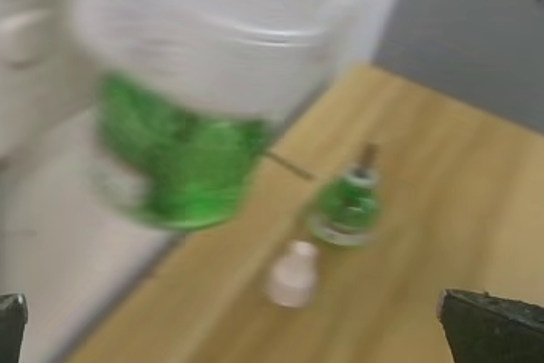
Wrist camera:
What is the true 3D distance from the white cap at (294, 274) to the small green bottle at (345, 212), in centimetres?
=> approx 7.4 cm
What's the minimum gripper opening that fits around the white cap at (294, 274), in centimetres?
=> I'd estimate 2.7 cm.
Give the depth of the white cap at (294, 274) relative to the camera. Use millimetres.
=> About 374 mm from the camera.
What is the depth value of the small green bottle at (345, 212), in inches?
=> 16.5 in or so.
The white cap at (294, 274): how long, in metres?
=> 0.042 m end to end.
